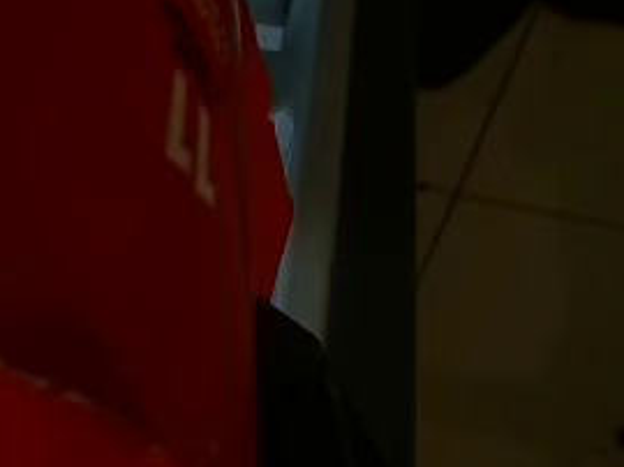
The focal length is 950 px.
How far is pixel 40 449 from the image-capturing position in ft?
0.182

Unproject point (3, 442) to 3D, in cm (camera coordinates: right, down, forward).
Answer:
(-1.9, 1.3, 5.5)

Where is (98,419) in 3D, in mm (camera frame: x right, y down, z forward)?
(-13, 11, 56)

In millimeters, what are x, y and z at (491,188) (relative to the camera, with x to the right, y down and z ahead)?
(147, -38, 822)

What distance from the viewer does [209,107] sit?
0.273ft

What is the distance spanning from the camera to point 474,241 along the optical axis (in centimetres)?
84.2

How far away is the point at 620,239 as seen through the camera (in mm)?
850

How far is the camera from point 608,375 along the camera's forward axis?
905 millimetres

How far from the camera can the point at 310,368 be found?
0.263 ft

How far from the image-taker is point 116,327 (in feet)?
0.202

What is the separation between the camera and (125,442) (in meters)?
0.057

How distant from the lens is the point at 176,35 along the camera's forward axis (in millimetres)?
84
